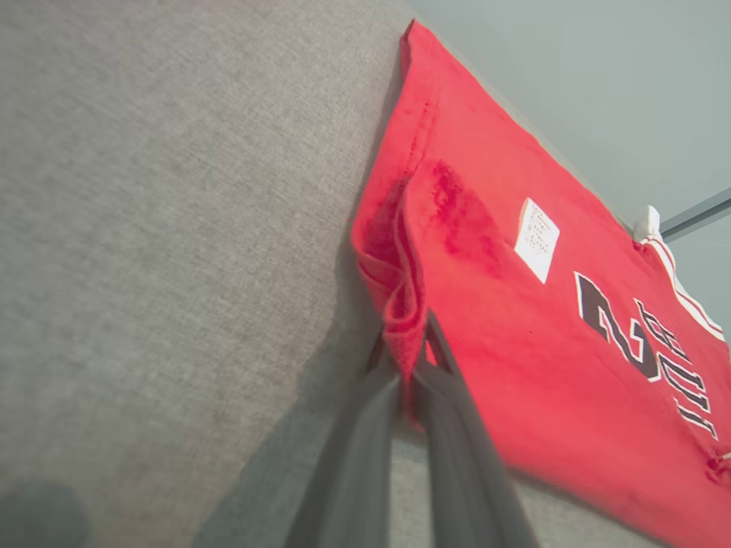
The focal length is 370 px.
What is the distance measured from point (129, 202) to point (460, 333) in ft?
0.339

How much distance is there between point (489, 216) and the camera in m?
0.158

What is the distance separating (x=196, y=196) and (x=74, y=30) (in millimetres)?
61

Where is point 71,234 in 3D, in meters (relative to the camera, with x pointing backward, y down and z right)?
(-0.093, -0.009, -0.067)

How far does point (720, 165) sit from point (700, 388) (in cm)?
59.7

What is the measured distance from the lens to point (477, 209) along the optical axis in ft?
0.514

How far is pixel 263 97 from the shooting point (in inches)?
5.47

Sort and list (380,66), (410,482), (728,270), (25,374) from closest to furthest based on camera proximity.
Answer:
(25,374), (410,482), (380,66), (728,270)

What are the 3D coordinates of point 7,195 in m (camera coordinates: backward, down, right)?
(-0.089, -0.017, -0.079)

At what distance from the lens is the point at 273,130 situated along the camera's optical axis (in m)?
0.135

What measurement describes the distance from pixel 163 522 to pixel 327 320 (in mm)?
59

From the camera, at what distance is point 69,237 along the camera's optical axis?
0.092 metres

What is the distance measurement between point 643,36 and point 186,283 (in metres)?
0.674

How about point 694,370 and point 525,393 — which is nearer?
point 525,393

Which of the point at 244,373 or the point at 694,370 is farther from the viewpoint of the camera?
the point at 694,370

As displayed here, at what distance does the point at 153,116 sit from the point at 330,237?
0.061m

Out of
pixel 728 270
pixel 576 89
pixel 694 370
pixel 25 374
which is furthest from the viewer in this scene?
pixel 728 270

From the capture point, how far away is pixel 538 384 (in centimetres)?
14.0

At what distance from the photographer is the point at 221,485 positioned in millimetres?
90

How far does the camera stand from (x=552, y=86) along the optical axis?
567mm

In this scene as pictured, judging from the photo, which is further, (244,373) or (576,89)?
(576,89)

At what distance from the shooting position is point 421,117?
0.560 ft

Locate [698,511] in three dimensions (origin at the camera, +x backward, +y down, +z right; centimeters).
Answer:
(-16.7, 12.0, 16.6)
